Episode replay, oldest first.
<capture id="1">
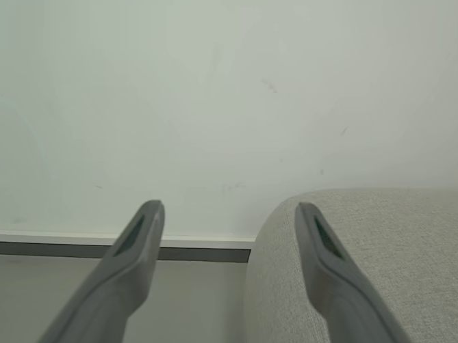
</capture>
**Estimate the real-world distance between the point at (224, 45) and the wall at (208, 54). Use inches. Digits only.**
1.3

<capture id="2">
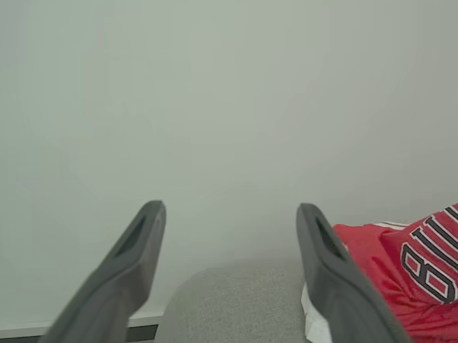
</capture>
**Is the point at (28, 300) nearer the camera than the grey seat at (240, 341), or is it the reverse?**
grey seat at (240, 341)

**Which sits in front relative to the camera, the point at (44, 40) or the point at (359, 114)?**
point at (44, 40)

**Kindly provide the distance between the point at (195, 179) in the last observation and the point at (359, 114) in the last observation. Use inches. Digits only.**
14.2

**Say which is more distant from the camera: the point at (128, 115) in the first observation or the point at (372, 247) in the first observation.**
point at (128, 115) in the first observation

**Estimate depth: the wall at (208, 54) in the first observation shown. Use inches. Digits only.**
24.7

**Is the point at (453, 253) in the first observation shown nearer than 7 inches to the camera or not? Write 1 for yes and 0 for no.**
0

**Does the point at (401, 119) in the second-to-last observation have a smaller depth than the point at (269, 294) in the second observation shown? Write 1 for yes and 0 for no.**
0

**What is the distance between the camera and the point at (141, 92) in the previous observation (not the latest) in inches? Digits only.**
25.9

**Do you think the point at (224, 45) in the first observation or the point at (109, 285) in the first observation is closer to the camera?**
point at (109, 285) in the first observation

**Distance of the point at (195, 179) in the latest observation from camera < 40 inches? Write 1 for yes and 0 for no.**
1

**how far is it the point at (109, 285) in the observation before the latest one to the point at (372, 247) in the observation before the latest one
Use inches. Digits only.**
12.7

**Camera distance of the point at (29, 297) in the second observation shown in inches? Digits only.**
26.6

